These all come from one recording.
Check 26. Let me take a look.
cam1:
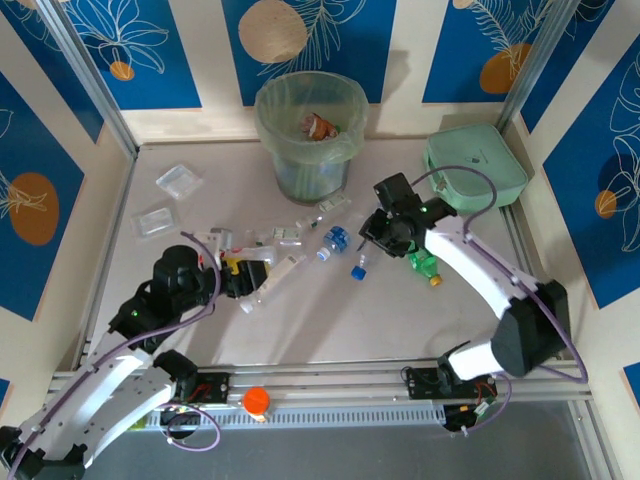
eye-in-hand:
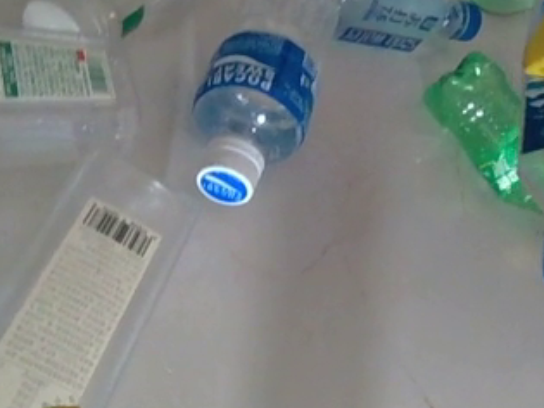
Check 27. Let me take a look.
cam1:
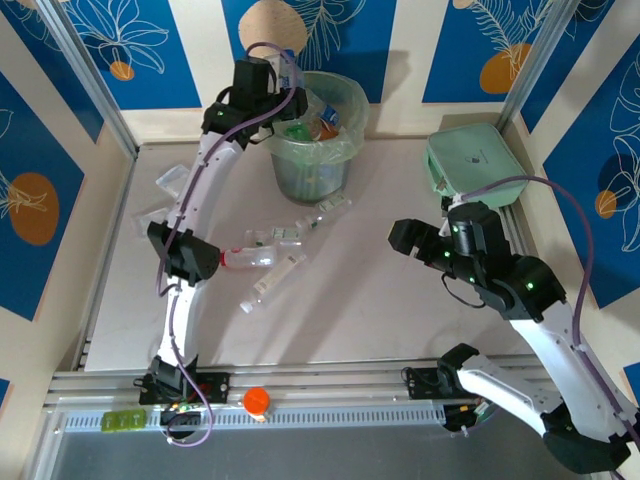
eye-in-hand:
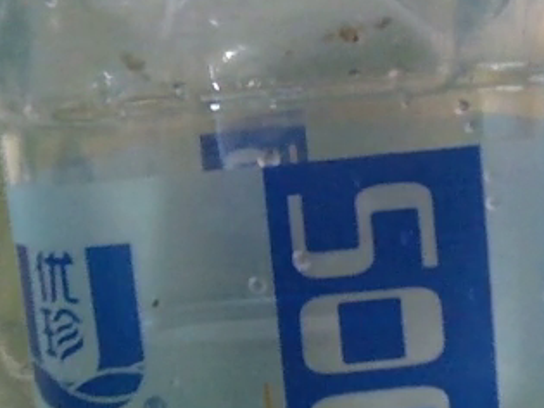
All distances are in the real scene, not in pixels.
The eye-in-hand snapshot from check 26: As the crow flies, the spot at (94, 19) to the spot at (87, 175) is 0.093 meters.
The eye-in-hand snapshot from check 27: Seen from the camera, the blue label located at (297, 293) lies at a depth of 0.055 meters.
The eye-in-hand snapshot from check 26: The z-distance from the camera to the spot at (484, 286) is 0.463 meters.
